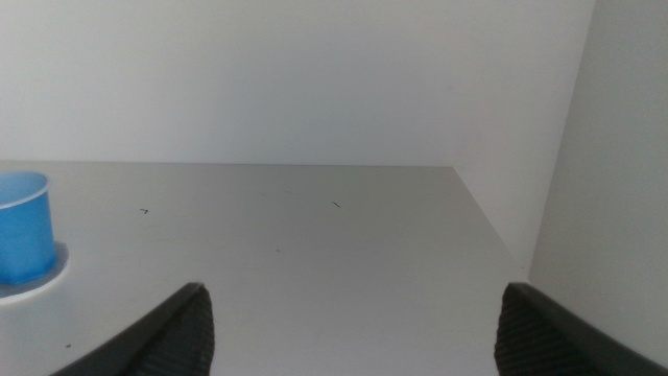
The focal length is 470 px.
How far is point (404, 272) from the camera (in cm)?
44.0
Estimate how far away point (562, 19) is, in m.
0.595
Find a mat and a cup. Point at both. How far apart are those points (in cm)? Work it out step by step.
Mat: at (47, 277), depth ≈ 40.6 cm
Cup: at (22, 226), depth ≈ 38.1 cm
Gap in the image plane ≈ 4.6 cm
Depth gap = 40.6 − 38.1 = 2.5 cm
Straight-line distance = √(gap in the image plane² + depth gap²) = √(4.6² + 2.5²) = 5.2 cm
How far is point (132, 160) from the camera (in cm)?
65.2
